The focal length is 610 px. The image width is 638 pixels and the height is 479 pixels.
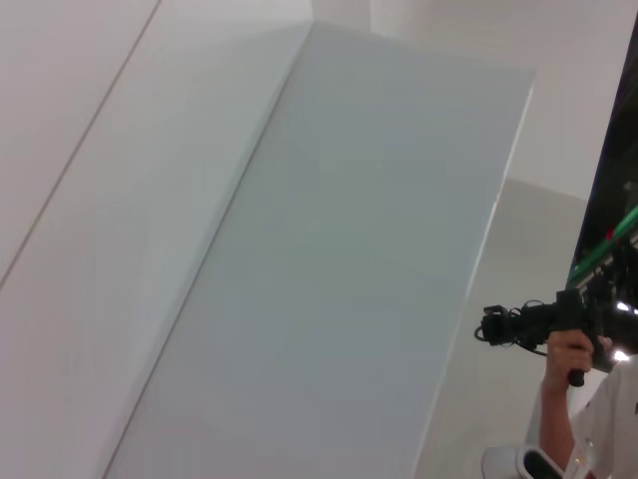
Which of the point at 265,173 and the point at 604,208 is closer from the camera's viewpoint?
the point at 265,173

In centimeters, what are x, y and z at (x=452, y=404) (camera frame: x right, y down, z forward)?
(34.4, 40.2, 150.4)

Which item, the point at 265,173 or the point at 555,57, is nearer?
the point at 265,173

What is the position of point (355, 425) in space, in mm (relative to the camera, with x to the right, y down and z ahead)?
(55, 235, 779)

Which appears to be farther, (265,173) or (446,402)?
(446,402)

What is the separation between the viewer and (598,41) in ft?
5.83

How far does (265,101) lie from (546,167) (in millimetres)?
1045

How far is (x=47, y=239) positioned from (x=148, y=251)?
173 millimetres

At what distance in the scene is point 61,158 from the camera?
20.86 inches

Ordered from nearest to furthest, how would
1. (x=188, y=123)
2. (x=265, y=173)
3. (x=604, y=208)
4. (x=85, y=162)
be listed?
(x=85, y=162) < (x=188, y=123) < (x=265, y=173) < (x=604, y=208)

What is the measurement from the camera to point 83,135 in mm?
550

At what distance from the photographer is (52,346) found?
1.945 feet

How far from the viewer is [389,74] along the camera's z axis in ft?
3.02

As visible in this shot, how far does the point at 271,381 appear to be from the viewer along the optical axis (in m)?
0.80

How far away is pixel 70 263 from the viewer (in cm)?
58.4

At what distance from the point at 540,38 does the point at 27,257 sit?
1.67 m

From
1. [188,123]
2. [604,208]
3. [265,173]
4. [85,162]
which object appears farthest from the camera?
[604,208]

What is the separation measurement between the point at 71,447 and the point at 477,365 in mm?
1093

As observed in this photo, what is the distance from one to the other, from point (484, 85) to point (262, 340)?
1.610 ft

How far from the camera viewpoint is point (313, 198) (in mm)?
872

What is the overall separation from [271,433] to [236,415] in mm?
51

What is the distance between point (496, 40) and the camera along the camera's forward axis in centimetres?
179.5

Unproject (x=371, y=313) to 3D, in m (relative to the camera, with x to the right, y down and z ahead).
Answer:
(0.080, 0.098, 0.818)
